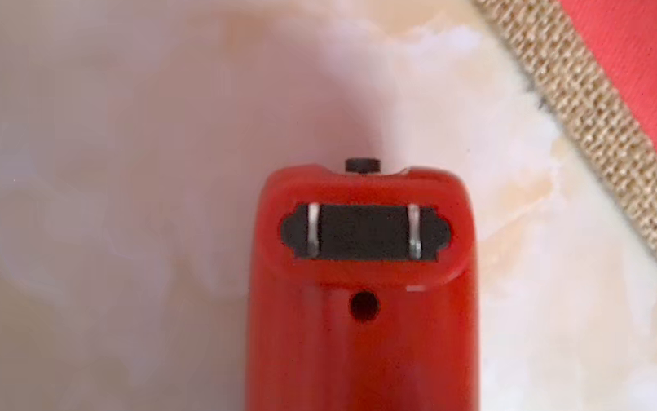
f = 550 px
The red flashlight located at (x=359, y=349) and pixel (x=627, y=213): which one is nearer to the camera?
Pretty sure it's the red flashlight located at (x=359, y=349).

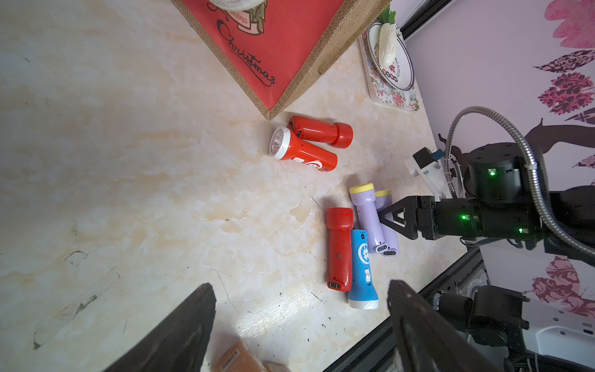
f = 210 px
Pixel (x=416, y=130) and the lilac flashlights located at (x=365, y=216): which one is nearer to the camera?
Pretty sure it's the lilac flashlights located at (x=365, y=216).

